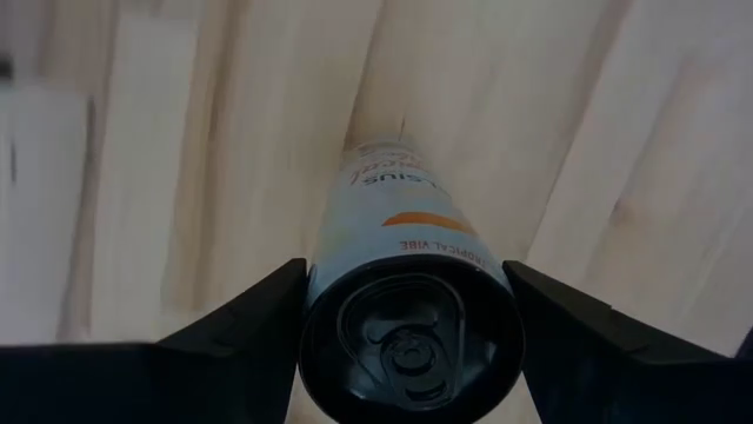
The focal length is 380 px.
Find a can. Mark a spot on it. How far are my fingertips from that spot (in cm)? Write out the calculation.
Where the fingertips would meet: at (414, 282), depth ≈ 11.0 cm
Can: at (414, 340), depth ≈ 9.3 cm
Ahead = object depth − fingertip depth = 9.3 − 11.0 = -1.7 cm
Right of the fingertips ≈ -0.1 cm
Down from the fingertips ≈ 1.1 cm
Total distance = √(ahead² + right² + down²) = √((-1.7)² + (-0.1)² + 1.1²) = 2.0 cm
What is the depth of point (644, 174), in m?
0.25
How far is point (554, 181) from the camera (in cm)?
24.7
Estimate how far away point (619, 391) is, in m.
0.06
